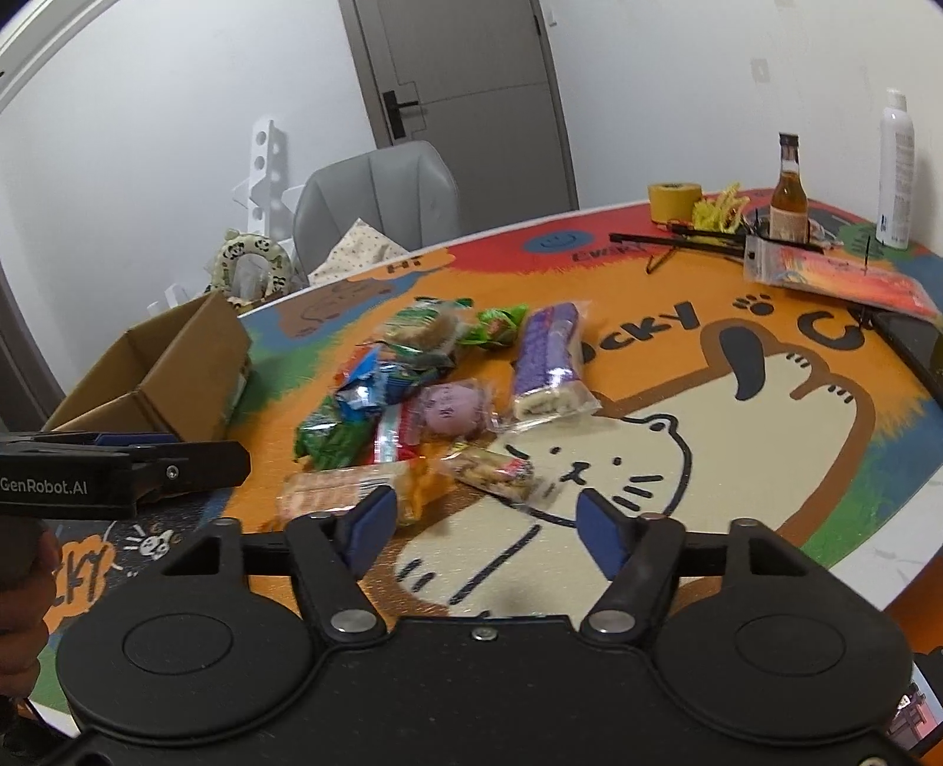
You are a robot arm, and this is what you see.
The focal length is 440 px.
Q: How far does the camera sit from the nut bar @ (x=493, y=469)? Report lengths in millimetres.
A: Looks like 239 mm.
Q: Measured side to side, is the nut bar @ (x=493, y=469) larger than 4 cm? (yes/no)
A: No
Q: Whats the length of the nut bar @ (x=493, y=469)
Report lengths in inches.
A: 2.5 in, roughly.
